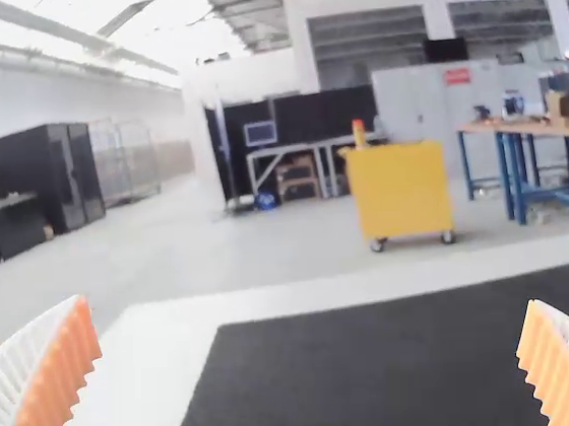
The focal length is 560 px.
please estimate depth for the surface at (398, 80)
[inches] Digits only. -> 201.5
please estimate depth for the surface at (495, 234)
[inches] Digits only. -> 126.2
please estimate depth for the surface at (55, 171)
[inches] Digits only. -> 216.0
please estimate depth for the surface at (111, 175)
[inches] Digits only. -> 257.1
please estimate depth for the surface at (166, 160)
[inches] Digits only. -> 296.0
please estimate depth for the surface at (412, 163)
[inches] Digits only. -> 123.2
